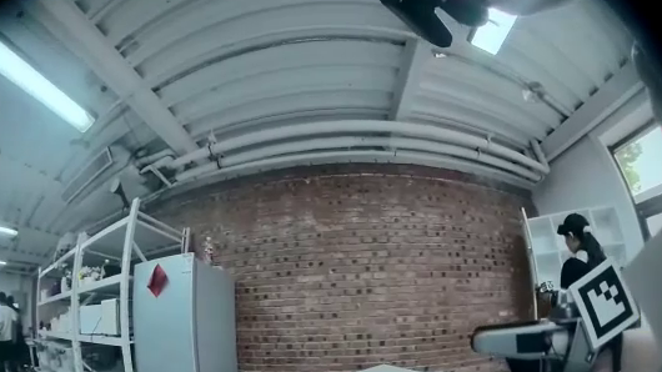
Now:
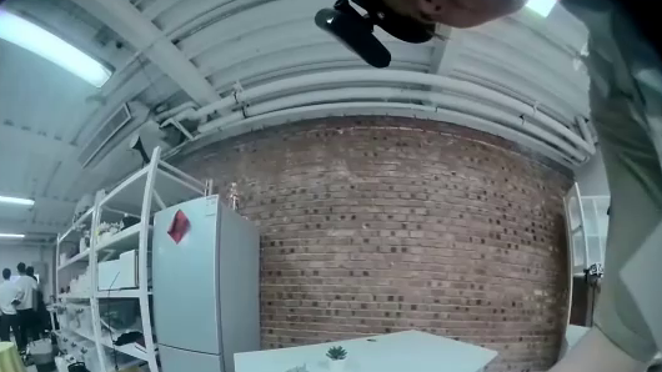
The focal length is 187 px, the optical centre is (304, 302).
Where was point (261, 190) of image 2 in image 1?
[235, 239]
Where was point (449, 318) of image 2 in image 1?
[416, 350]
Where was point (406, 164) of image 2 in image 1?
[368, 209]
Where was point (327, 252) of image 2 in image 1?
[298, 297]
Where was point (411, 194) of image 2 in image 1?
[373, 238]
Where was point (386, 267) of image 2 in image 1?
[353, 308]
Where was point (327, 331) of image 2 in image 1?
[303, 371]
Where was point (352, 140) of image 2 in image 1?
[318, 189]
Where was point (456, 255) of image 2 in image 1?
[418, 290]
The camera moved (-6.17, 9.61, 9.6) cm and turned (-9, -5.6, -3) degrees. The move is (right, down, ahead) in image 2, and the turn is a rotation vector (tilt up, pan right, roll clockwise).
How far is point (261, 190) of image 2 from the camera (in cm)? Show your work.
Match in image 1: (235, 239)
Lens distortion: too large to triangulate
Depth by eye ≈ 133.6 cm
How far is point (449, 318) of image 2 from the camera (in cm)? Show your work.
Match in image 1: (416, 350)
Lens distortion: too large to triangulate
Depth by eye ≈ 113.6 cm
